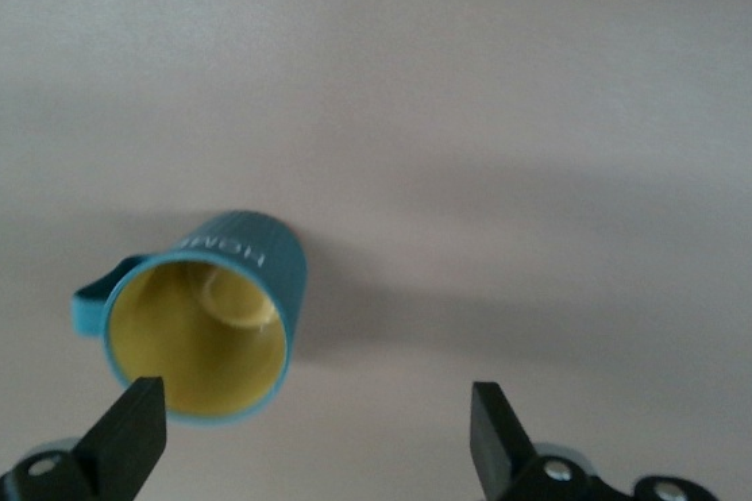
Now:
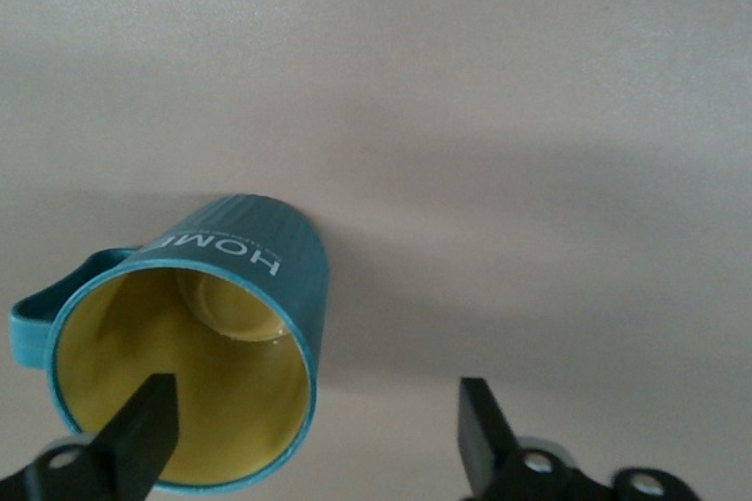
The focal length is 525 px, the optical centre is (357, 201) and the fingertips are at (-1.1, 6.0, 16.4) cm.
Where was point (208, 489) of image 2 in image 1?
[213, 420]
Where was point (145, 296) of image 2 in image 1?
[166, 287]
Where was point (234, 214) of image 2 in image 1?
[232, 224]
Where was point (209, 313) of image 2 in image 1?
[213, 303]
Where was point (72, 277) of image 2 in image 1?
[114, 273]
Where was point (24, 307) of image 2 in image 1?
[84, 291]
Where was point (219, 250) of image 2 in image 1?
[221, 249]
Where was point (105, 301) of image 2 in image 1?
[141, 287]
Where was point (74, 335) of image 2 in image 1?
[120, 312]
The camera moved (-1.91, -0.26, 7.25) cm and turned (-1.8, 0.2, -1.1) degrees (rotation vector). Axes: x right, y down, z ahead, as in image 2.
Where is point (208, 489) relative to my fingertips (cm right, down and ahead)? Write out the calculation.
In image 1: (213, 420)
Lens distortion: small
Without the rotation = (213, 420) rotated by (1.8, -0.2, 1.1) degrees = (209, 398)
Parallax in y = 398 - 489 = -91 px
Pixels from centre = 398 - 201 = 197 px
Depth = (focal length * move down - pixels from centre * move ahead) / parallax = (525 * (-0.26) - 197 * 7.25) / (-91) = (-136.5 - 1428.25) / (-91) = -1564.75 / (-91) = 17.2 cm
Right of the camera = (x - centre x) * depth / focal length = (208 - 357) * 17.2 / 525 = -4.9 cm
Down from the camera = (y - centre y) * depth / focal length = (489 - 201) * 17.2 / 525 = 9.4 cm
Offset = (right, down, depth) - fingertips = (-4.9, 9.4, 17.2) - (-1.1, 6.0, 16.4) = (-3.8, 3.4, 0.8) cm
Would the fingertips close on that exact spot? no
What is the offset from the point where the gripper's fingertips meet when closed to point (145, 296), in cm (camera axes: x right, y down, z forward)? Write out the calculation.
In image 1: (166, 287)
Lens distortion: small
Without the rotation = (166, 287) rotated by (1.8, -0.2, 1.1) degrees = (163, 267)
Parallax in y = 267 - 296 = -29 px
Pixels from centre = 267 - 201 = 66 px
Depth = (focal length * move down - pixels from centre * move ahead) / parallax = (525 * (-0.26) - 66 * 7.25) / (-29) = (-136.5 - 478.5) / (-29) = -615 / (-29) = 21.2 cm
Right of the camera = (x - centre x) * depth / focal length = (145 - 357) * 21.2 / 525 = -8.6 cm
Down from the camera = (y - centre y) * depth / focal length = (296 - 201) * 21.2 / 525 = 3.8 cm
Offset = (right, down, depth) - fingertips = (-8.6, 3.8, 21.2) - (-1.1, 6.0, 16.4) = (-7.5, -2.2, 4.8) cm
Would the fingertips close on that exact spot? no
